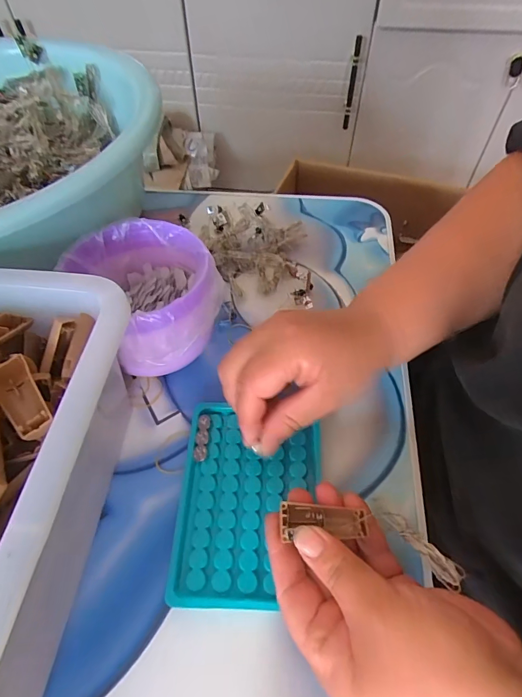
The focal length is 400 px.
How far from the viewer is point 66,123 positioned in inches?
16.90

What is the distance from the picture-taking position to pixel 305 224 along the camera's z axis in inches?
17.21

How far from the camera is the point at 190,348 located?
297mm

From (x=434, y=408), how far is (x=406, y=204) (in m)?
0.509

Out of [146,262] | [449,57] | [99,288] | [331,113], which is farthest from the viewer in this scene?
[331,113]

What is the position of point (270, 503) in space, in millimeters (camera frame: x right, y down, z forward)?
(7, 103, 265)

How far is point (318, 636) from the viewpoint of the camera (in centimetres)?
19.2

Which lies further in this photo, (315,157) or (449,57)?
(315,157)

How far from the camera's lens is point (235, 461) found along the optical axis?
0.927 feet

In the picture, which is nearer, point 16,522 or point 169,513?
point 16,522

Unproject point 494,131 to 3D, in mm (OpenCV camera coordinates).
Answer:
(538, -501, 920)

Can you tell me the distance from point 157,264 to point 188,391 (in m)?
0.116

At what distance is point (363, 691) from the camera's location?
0.557ft

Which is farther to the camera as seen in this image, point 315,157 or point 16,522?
point 315,157

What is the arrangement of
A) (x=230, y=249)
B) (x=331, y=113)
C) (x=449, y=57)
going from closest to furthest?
(x=230, y=249) → (x=449, y=57) → (x=331, y=113)

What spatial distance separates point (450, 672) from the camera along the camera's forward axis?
0.155 m

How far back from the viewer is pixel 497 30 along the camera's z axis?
2.451 feet

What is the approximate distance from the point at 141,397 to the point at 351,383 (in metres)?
0.174

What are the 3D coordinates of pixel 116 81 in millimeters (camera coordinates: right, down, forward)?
(-156, -286, 427)

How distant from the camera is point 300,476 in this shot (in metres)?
0.275

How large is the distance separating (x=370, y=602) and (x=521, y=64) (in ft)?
3.410

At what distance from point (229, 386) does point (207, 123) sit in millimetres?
946

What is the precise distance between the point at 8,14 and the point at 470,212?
1079mm
